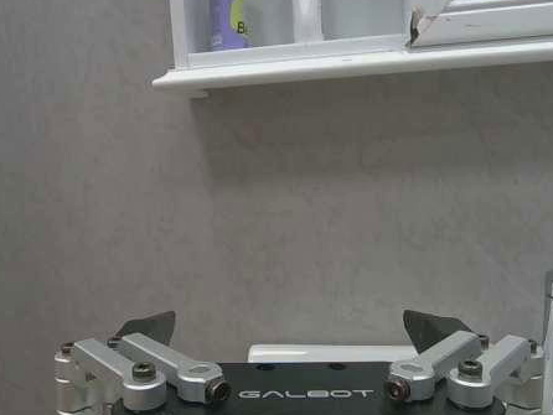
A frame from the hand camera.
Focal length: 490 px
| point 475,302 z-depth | 26.0 in |
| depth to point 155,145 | 27.9 in |
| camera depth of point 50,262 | 30.1 in |
